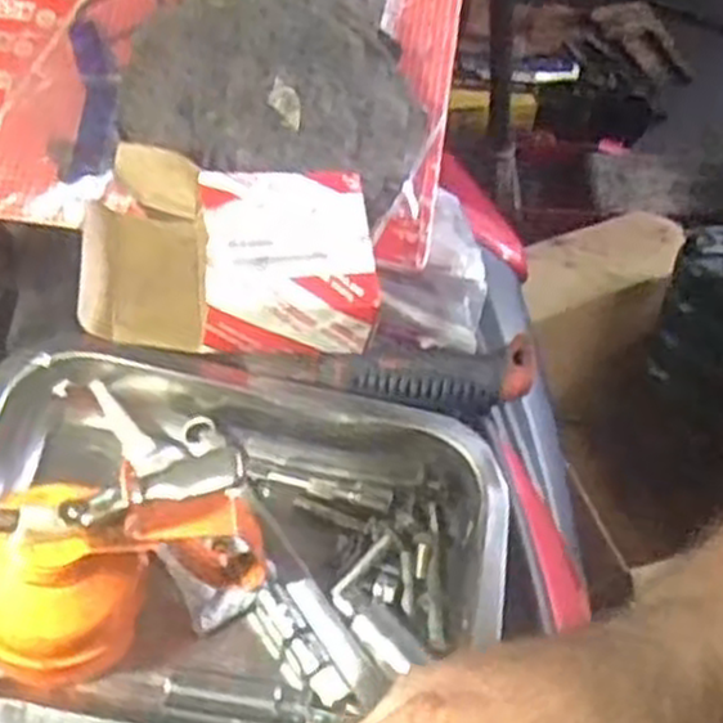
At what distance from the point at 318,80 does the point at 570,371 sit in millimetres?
859

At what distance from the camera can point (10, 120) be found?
2.019 feet

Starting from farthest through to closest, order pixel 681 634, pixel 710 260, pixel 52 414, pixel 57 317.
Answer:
1. pixel 710 260
2. pixel 57 317
3. pixel 52 414
4. pixel 681 634

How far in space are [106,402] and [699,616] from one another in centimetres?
32.3

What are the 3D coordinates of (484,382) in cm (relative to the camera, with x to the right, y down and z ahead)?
(6.6, 1.1, 53.1)

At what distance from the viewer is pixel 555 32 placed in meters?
2.274

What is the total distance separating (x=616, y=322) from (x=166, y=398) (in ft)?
3.100

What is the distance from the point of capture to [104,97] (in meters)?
0.615

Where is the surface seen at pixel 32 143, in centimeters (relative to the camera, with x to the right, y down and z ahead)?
(-19.9, -13.2, 60.8)

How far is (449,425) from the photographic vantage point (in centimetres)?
50.8

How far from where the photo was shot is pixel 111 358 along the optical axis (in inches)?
19.65

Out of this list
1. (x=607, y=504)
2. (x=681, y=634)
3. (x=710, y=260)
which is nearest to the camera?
(x=681, y=634)

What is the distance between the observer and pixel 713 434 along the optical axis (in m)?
1.340

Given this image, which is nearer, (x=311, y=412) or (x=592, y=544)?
(x=311, y=412)

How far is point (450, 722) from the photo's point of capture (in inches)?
9.70

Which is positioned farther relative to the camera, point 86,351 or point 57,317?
point 57,317

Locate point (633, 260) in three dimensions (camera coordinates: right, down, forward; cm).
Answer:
(40.0, -14.8, 145.8)

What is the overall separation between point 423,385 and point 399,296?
71 mm

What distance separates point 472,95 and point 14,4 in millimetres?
1358

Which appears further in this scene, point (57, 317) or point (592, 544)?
point (592, 544)

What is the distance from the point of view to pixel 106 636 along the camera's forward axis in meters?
0.412

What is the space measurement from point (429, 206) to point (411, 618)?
25.1 cm

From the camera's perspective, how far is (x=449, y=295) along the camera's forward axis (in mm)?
584
